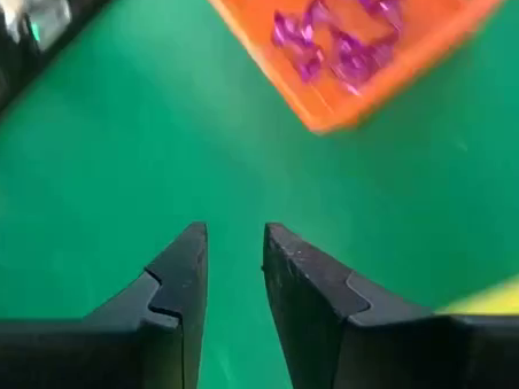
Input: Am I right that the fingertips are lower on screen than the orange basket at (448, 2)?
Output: Yes.
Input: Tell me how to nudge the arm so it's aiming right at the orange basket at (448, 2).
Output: Translate 122 mm to the right and 76 mm up.
